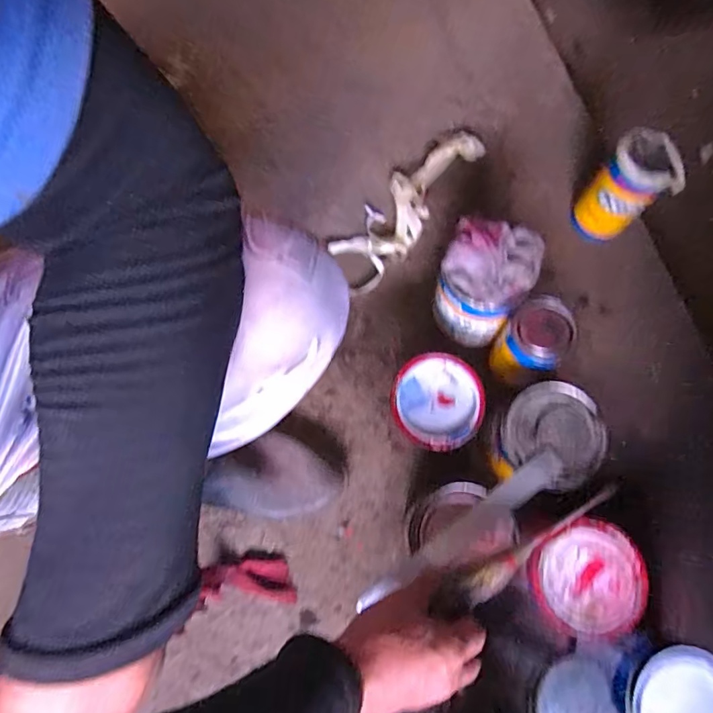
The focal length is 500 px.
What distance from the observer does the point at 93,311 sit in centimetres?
23.5

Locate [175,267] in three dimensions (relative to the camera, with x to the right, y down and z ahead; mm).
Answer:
(-87, -43, 238)

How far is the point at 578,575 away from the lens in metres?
0.473

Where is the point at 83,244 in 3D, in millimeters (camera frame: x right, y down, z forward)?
(-123, -51, 223)

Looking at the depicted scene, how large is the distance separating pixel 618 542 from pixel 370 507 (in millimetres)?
278

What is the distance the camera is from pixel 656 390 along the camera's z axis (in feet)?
2.088

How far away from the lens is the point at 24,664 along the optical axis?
192mm

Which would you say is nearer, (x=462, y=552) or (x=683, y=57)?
(x=462, y=552)

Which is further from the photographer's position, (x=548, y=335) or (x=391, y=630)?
(x=548, y=335)

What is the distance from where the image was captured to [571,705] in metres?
0.437

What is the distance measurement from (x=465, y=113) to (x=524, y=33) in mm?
226

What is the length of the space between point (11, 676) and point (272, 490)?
0.398 metres

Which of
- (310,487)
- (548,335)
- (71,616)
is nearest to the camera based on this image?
(71,616)

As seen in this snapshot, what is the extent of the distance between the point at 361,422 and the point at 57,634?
474 mm

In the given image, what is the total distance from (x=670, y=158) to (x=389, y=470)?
1.670 feet

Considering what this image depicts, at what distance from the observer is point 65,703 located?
19.8cm

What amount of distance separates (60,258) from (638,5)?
3.585 ft

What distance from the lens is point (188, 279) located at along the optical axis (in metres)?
0.242

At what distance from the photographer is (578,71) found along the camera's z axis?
100.8 cm

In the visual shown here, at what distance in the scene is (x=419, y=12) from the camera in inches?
31.16

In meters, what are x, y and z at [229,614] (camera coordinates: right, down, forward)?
(-0.152, 0.309, 0.594)

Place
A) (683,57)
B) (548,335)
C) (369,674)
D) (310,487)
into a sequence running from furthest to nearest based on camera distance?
(683,57) > (310,487) > (548,335) > (369,674)

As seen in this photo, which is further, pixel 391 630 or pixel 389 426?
pixel 389 426
